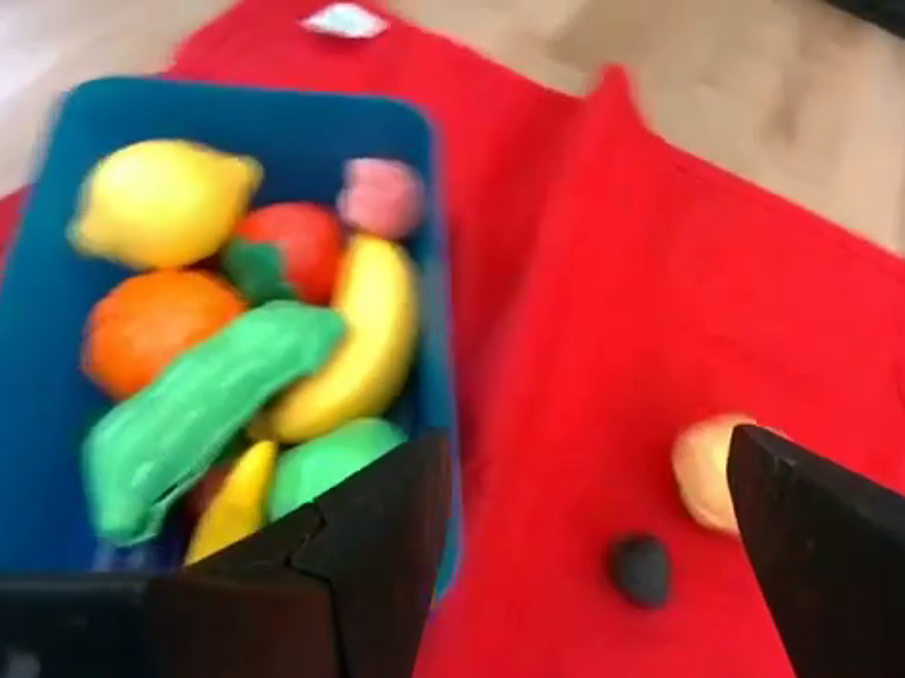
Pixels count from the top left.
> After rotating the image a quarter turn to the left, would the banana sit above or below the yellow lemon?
above
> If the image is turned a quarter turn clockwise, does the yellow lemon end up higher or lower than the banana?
higher
